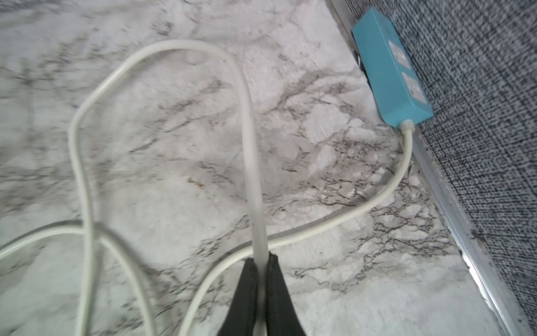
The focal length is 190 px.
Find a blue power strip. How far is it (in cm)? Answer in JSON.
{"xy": [396, 86], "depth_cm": 21.4}
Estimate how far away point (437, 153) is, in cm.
25.8
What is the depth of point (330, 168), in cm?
21.1
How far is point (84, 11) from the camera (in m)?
0.249
